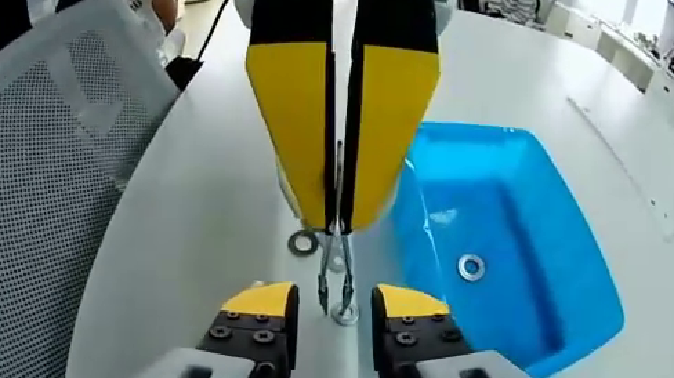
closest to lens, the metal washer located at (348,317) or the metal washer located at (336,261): the metal washer located at (348,317)
